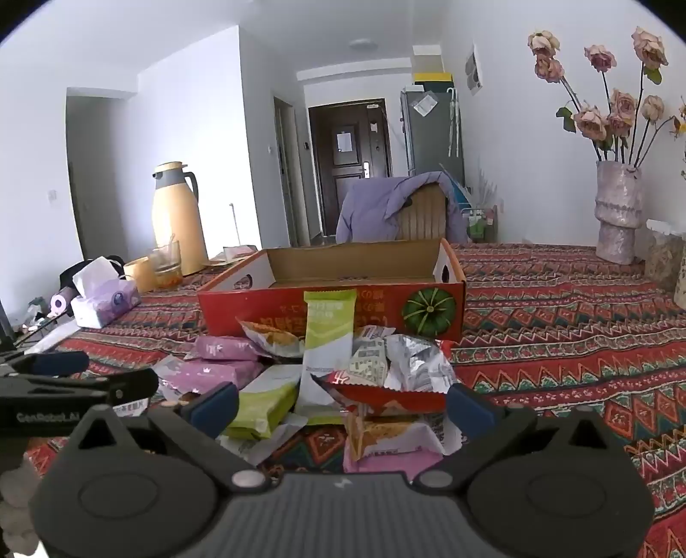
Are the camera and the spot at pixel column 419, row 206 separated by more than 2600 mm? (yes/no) No.
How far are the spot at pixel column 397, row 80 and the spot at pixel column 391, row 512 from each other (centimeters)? 511.8 cm.
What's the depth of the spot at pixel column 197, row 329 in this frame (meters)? 0.451 m.
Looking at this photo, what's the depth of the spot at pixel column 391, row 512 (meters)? 0.046 m.
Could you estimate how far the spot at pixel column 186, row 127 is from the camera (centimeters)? 251.6 cm.
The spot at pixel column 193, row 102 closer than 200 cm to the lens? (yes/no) No.
